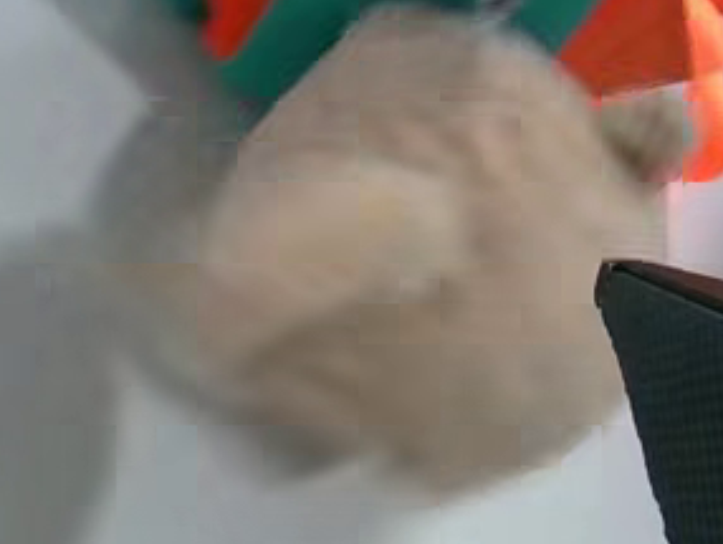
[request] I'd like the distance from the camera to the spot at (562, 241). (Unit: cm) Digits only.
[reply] 14.2
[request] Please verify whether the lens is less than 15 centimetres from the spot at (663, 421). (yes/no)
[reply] Yes.
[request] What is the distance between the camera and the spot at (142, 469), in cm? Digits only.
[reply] 16.8
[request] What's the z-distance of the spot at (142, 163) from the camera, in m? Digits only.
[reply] 0.192
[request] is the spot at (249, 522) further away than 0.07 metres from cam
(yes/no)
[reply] Yes.
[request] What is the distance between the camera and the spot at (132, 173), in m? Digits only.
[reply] 0.191
